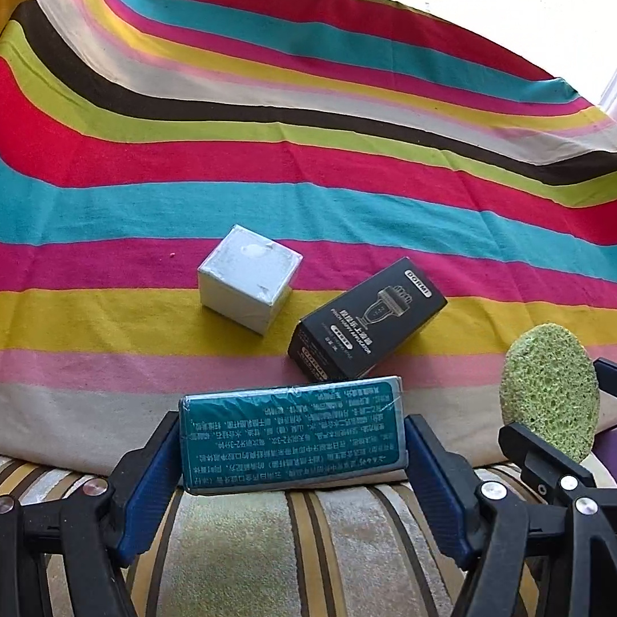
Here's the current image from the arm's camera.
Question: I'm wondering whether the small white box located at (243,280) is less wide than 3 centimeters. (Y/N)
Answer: N.

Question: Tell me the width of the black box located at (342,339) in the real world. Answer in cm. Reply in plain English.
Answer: It measures about 3.8 centimeters.

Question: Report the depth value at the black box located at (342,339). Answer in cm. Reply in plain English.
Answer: Its depth is about 16.6 centimeters.

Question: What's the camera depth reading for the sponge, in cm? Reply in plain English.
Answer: It's about 13.7 centimeters away.

